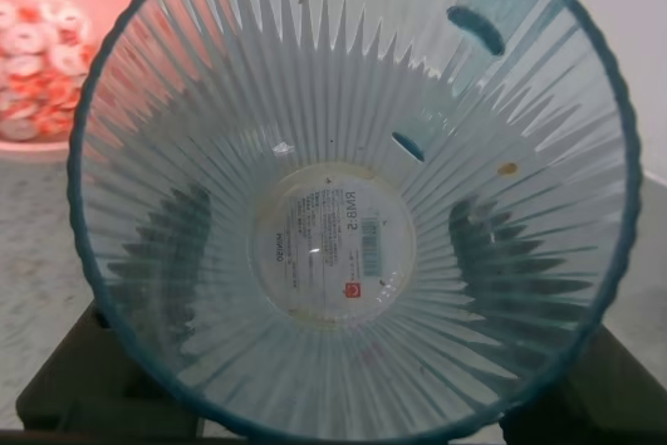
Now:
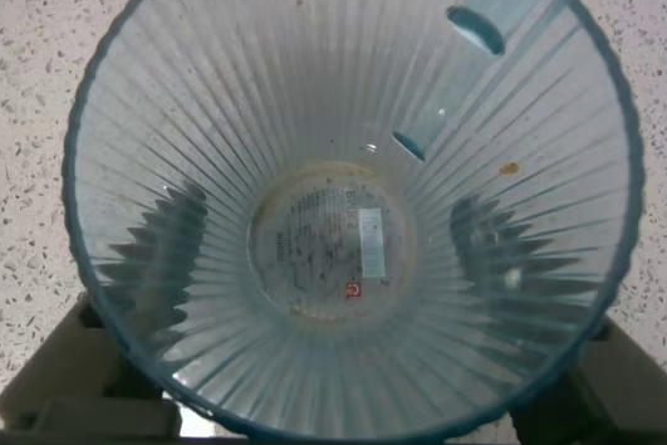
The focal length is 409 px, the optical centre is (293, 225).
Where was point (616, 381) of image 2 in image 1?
on the gripper
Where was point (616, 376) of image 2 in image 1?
on the gripper
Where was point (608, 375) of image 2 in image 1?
on the gripper
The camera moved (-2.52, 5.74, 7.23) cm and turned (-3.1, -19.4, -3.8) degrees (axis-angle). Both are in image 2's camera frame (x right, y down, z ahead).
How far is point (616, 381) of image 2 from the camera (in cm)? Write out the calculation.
In image 1: it moves with the camera, so can't triangulate
Estimated depth ≈ 6.9 cm
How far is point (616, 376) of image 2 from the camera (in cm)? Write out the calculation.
In image 1: it moves with the camera, so can't triangulate
Estimated depth ≈ 7.0 cm
